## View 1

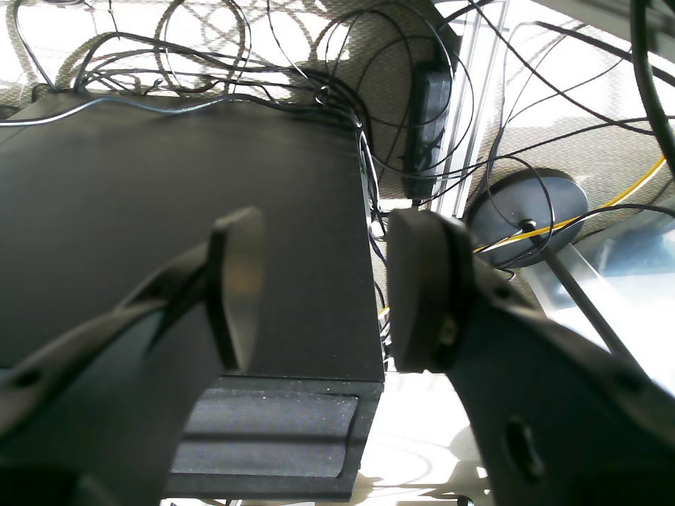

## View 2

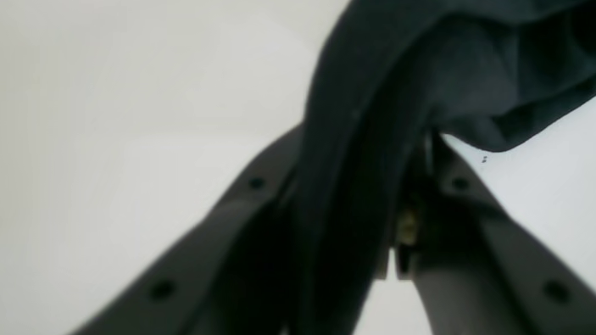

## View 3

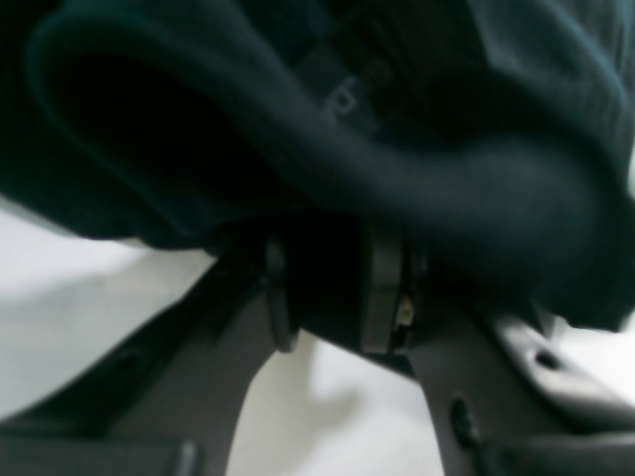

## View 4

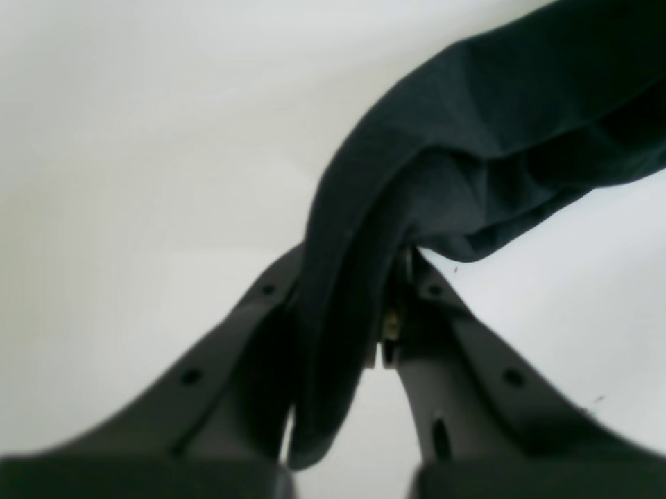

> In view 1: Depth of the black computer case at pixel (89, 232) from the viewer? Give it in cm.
32.9 cm.
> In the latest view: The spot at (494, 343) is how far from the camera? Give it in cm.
7.1 cm.
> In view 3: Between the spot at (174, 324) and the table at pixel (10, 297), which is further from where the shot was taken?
The table at pixel (10, 297).
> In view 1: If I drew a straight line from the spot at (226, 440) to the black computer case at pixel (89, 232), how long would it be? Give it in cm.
21.1 cm.
